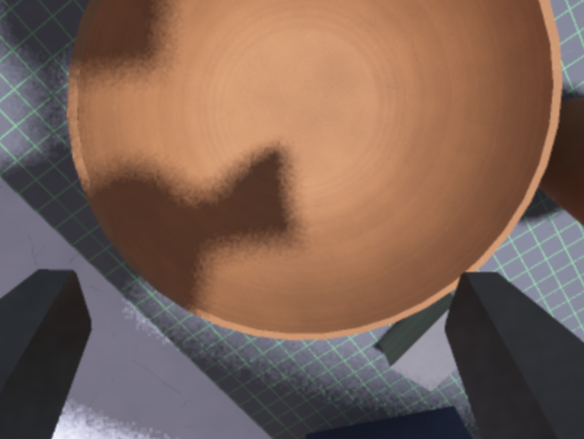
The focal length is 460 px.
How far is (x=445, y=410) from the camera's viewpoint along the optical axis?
288 mm

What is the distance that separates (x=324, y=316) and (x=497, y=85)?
0.112 m

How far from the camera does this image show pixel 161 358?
255mm

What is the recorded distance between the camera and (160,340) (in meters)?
0.250

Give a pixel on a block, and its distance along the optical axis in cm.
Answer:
[422, 345], 24.2 cm

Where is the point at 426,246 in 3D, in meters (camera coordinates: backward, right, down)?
(-0.199, 0.057, 0.011)

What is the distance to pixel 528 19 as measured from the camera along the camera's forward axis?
152 millimetres

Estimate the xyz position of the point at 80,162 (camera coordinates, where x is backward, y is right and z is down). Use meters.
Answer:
(-0.149, -0.069, -0.019)

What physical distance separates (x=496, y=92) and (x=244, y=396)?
20.6 centimetres

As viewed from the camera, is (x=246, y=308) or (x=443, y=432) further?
(x=443, y=432)

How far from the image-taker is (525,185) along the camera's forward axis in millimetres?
172

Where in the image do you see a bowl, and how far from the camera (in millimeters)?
(313,117), 203 millimeters

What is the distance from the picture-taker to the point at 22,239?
0.715 feet

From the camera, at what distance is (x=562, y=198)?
19.6 cm

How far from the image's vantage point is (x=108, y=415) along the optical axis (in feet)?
0.878

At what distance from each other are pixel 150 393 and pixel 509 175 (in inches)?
8.59

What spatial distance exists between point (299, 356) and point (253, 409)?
0.046m
